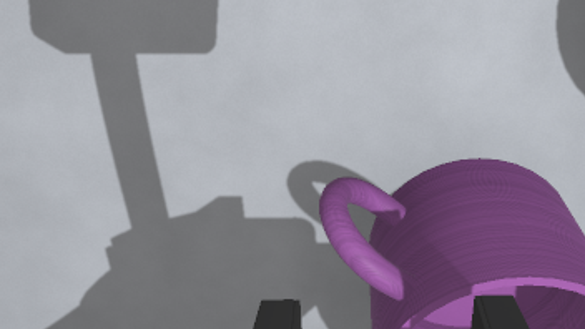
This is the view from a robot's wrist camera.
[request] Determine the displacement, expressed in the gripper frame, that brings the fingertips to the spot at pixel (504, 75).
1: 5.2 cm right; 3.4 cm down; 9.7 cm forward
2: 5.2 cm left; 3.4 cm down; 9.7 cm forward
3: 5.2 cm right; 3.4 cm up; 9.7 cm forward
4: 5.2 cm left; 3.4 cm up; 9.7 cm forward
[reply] 3
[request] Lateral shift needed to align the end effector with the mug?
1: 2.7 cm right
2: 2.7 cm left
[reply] 1
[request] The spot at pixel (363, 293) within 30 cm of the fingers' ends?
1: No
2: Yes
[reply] 2
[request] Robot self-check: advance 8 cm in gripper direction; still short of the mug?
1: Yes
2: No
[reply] 2
